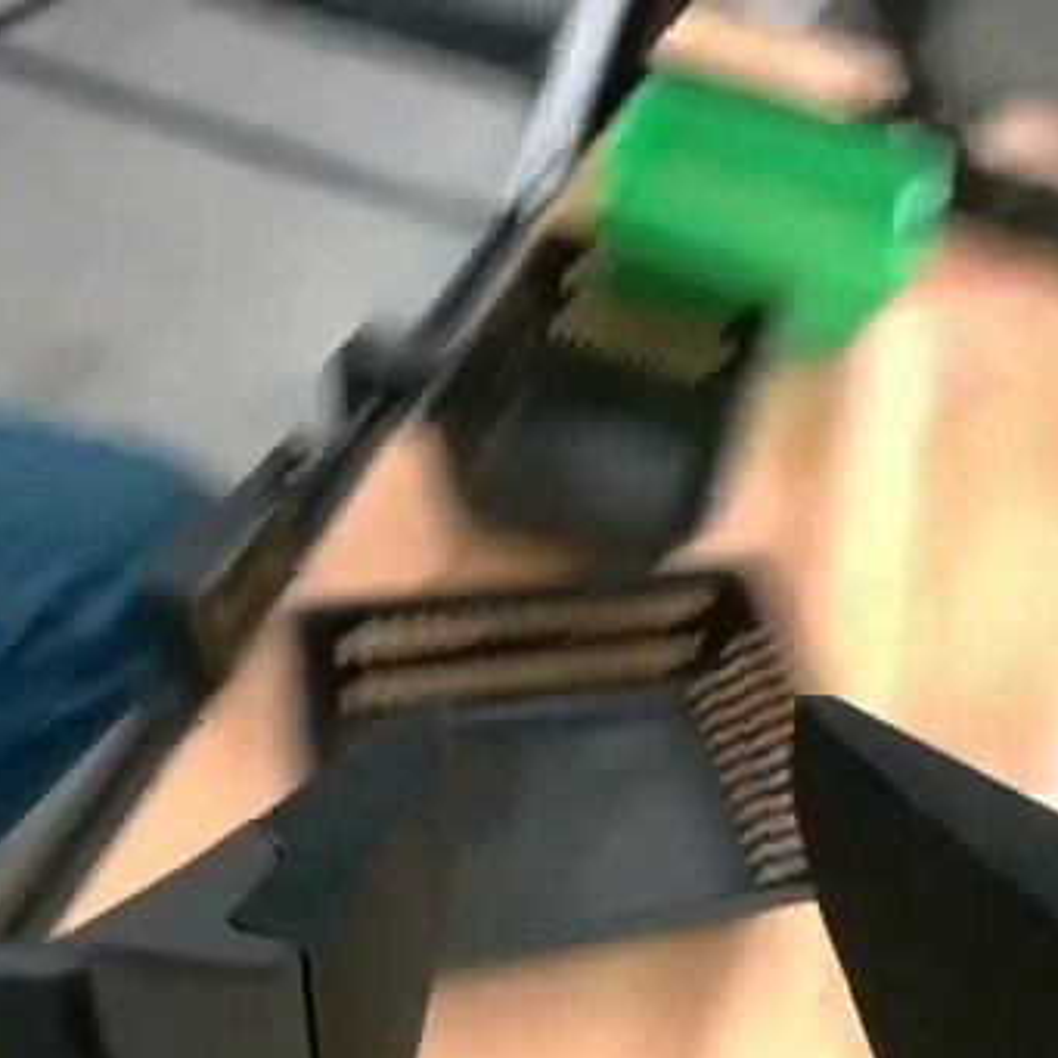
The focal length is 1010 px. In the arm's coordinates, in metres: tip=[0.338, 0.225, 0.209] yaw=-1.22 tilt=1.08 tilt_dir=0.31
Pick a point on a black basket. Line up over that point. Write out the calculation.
Black basket: pixel (553, 746)
Spot straight below the gripper: below the image
Error right in the image ≈ 0.015 m
Error up in the image ≈ 0.117 m
Image right, in the arm's axes = (cos(yaw), sin(yaw)) = (cos(-1.22), sin(-1.22)) = (0.344, -0.939)
Image up, in the arm's axes = (-sin(yaw), cos(yaw)) = (0.939, 0.344)
Move = error right × image right + error up × image up = 0.015 × (0.344, -0.939) + 0.117 × (0.939, 0.344) = (0.115, 0.026) m
New position = tip + move = (0.338, 0.225) + (0.115, 0.026) = (0.453, 0.251) m
Length of the move = √(0.115² + 0.026²) = 0.118 m
Lined up before the move (within 0.02 m)? 0.118 ≥ 0.02, so no
